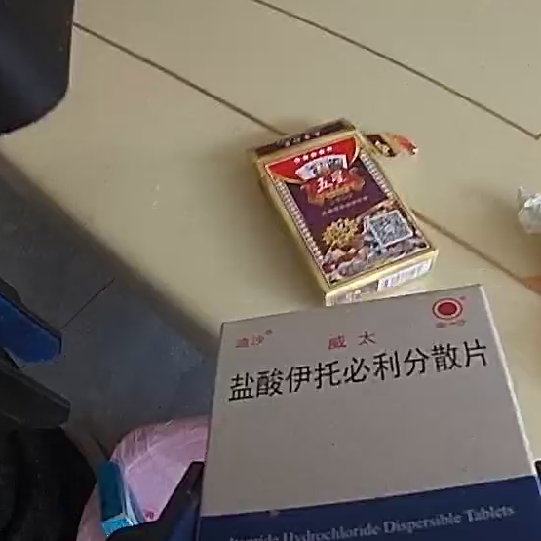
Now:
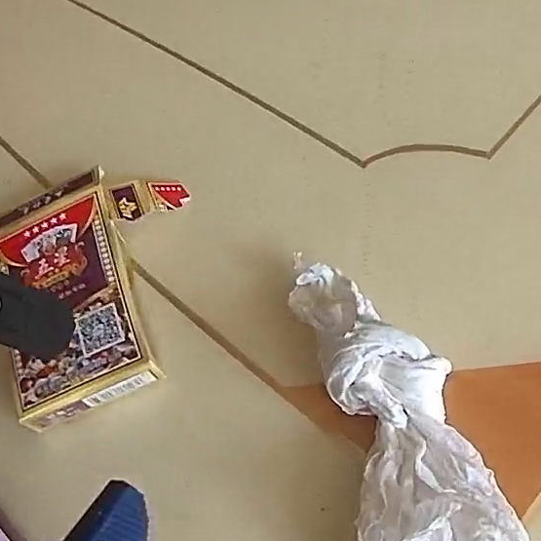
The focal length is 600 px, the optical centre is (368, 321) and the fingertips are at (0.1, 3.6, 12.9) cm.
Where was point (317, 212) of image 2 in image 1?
[514, 167]
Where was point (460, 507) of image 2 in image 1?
out of view
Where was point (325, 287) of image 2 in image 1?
out of view
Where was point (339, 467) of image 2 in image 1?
out of view
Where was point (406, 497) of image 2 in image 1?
out of view
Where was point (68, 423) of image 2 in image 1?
[368, 299]
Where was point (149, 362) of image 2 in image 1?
[435, 251]
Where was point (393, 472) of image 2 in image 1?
out of view
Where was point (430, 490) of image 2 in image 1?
out of view
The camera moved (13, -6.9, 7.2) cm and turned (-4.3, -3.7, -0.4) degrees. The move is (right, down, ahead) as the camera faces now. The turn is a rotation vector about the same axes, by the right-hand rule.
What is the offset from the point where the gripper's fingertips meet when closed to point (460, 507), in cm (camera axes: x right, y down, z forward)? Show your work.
Same point in image 1: out of view, so can't triangulate
Depth by eye ≈ 18.6 cm
Right of the camera ≈ 3.0 cm
Down from the camera ≈ 6.0 cm
Offset = (right, down, depth) − fingertips = (3.0, 6.0, 18.6) − (0.1, 3.6, 12.9) = (2.9, 2.4, 5.7) cm
Between the fingers? no
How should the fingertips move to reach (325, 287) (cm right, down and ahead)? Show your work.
Same point in image 1: out of view, so can't triangulate
Depth by eye ≈ 21.9 cm
Right of the camera = (x − centre x) × depth ÷ focal length = (325 − 368) × 21.9 ÷ 600 = -1.6 cm
Down from the camera = (y − centre y) × depth ÷ focal length = (287 − 321) × 21.9 ÷ 600 = -1.2 cm
Offset = (right, down, depth) − fingertips = (-1.6, -1.2, 21.9) − (0.1, 3.6, 12.9) = (-1.7, -4.8, 9.0) cm
Between the fingers? no
